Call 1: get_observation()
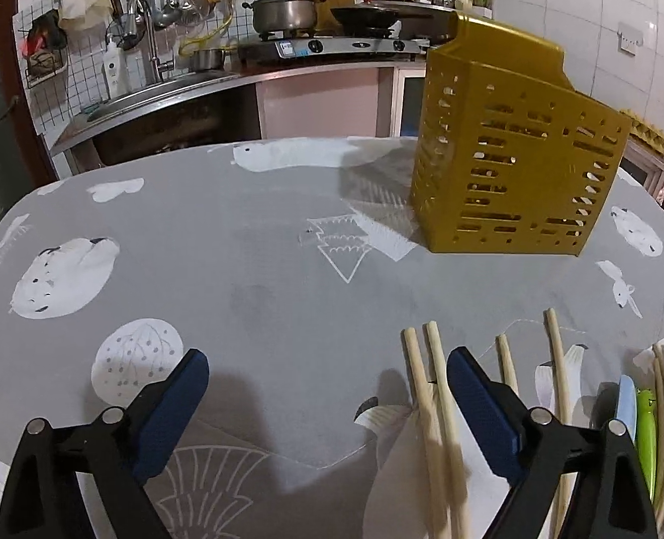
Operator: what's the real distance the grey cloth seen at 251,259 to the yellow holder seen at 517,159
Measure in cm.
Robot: Estimated: 18.1cm.
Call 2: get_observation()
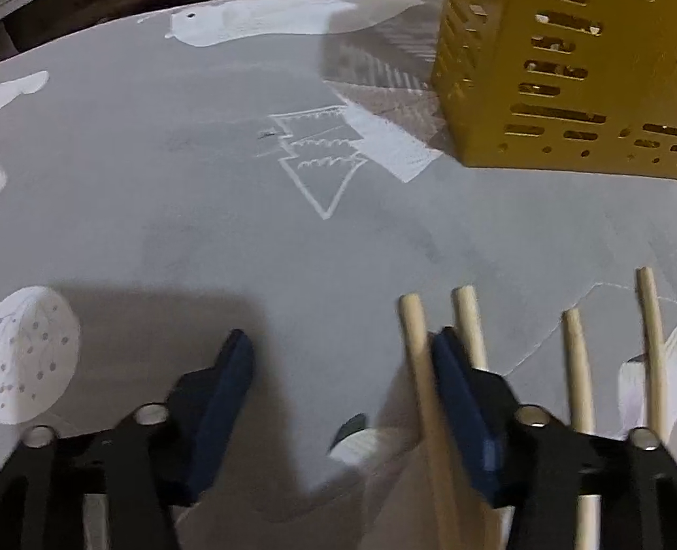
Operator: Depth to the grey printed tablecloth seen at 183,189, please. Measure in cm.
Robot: Depth: 15.5cm.
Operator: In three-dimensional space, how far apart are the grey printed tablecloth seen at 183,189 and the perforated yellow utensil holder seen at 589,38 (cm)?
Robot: It's about 17.0cm.
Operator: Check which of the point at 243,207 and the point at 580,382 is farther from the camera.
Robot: The point at 243,207 lies farther out.
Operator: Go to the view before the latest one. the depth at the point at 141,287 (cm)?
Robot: Around 17.8cm.
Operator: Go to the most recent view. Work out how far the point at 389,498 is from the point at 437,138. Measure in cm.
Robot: They're about 14.7cm apart.
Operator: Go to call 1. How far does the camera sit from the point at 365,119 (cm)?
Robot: Somewhere near 118.1cm.
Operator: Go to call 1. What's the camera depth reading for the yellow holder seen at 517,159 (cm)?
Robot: I'd estimate 15.7cm.
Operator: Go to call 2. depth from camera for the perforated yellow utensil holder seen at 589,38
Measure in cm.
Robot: I'd estimate 10.8cm.
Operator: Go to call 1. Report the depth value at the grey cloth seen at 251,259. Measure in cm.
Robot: The grey cloth seen at 251,259 sits about 19.7cm away.
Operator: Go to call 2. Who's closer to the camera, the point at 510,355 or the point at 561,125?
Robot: Pretty sure it's the point at 510,355.
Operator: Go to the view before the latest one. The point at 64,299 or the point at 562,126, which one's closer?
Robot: Going with the point at 562,126.
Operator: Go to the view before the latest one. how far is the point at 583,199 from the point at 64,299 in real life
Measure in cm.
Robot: About 39.6cm apart.
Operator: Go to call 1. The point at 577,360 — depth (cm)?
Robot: Roughly 13.9cm.
